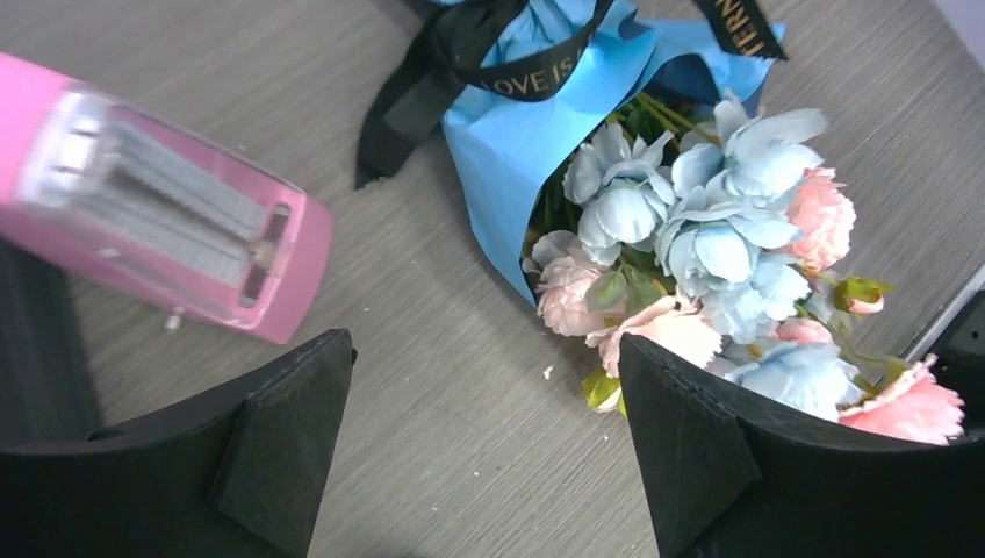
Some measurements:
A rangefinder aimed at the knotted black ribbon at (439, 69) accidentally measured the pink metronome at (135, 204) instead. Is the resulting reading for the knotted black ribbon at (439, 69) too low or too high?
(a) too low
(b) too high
a
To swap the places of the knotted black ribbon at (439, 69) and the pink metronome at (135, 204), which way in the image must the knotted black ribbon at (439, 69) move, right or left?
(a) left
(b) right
a
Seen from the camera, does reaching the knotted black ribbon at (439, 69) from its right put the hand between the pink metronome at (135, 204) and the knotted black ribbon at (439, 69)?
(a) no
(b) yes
a
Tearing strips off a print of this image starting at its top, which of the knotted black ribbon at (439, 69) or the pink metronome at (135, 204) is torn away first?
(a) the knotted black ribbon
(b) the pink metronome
a
